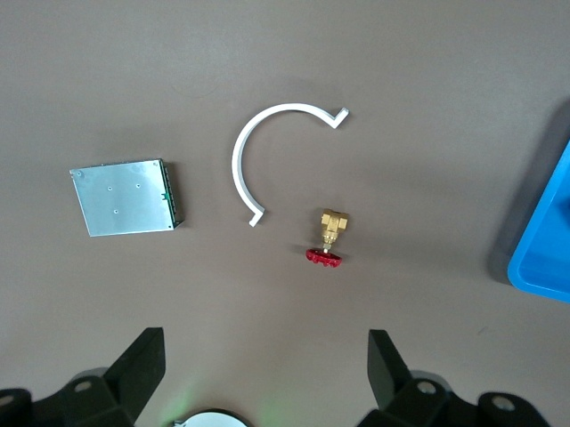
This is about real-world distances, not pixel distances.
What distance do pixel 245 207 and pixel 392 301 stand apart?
0.864 feet

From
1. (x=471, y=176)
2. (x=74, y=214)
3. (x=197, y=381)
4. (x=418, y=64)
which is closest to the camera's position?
(x=418, y=64)

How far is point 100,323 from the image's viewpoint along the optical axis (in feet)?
1.92

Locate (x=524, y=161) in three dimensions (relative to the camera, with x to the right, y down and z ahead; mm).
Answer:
(309, -73, 448)

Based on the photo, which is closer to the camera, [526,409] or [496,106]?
[526,409]

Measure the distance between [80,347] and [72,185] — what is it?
11.65 inches

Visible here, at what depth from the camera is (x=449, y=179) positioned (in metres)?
0.46

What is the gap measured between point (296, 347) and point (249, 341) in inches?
3.03

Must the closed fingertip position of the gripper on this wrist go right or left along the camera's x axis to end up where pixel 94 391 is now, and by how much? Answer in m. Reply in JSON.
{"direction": "left", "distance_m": 0.047}

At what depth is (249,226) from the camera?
1.667ft

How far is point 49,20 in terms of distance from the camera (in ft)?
1.46

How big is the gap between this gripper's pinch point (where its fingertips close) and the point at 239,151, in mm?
334

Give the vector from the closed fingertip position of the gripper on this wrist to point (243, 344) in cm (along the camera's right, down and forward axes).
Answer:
(-6.3, 15.0, 40.8)

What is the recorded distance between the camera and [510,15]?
1.315 ft

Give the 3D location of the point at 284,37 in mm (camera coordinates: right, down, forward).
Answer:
(-4, -224, 429)

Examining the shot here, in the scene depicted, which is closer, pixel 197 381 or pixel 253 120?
pixel 253 120

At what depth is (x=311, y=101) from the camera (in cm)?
44.9

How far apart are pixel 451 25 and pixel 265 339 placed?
1.683 feet

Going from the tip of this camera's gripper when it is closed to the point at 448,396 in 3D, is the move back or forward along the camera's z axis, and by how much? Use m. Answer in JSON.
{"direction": "back", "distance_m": 0.063}

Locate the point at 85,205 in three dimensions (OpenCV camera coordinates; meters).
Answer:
(-0.283, -0.016, 0.479)

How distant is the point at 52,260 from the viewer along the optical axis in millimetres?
555

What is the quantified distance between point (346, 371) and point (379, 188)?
0.31m

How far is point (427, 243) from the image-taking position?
0.49 m

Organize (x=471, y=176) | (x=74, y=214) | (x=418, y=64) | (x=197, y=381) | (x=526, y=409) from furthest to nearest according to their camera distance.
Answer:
(x=197, y=381), (x=74, y=214), (x=471, y=176), (x=418, y=64), (x=526, y=409)

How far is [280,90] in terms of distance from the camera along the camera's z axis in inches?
17.62

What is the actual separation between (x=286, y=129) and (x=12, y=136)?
1.315 ft

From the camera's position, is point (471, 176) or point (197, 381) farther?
point (197, 381)
